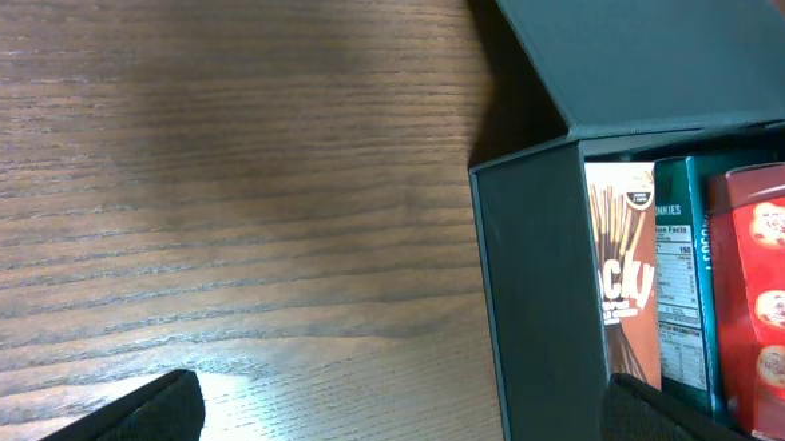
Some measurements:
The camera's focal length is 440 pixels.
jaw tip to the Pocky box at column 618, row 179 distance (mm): 199
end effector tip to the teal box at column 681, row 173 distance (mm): 228
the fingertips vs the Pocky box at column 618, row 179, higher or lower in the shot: lower
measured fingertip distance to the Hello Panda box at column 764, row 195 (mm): 230
